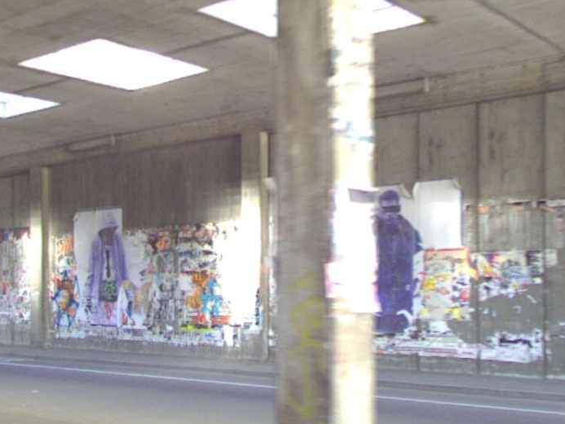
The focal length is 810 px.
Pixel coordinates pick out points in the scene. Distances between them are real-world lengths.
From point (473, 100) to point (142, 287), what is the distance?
857 cm

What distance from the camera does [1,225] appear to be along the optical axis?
21.8 metres

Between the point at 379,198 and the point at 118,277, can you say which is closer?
the point at 379,198

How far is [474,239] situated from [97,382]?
22.2ft

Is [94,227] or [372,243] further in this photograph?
[94,227]

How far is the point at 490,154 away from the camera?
1365 centimetres

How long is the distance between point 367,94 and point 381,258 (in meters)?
1.08

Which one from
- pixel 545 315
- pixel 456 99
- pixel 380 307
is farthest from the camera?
pixel 456 99

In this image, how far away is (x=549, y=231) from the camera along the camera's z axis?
42.6 ft

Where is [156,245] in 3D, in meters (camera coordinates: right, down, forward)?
(-2.86, 0.73, 18.15)

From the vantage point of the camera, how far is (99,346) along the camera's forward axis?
19040mm

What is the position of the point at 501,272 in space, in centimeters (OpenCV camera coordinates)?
(352, 97, 1335)

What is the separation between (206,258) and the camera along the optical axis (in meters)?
17.1

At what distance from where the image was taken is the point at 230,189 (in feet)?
55.4

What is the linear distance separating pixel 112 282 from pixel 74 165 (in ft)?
9.97

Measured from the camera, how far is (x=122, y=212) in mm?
18873

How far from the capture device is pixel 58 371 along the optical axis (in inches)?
626

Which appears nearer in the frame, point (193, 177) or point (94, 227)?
point (193, 177)

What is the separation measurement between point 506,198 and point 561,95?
67.9 inches

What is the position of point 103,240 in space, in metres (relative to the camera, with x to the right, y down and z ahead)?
(-4.29, 0.67, 19.21)

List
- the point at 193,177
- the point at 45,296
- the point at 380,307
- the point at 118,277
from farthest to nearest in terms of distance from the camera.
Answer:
1. the point at 45,296
2. the point at 118,277
3. the point at 193,177
4. the point at 380,307

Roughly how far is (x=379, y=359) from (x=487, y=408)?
225 inches

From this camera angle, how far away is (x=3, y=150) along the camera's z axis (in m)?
19.8
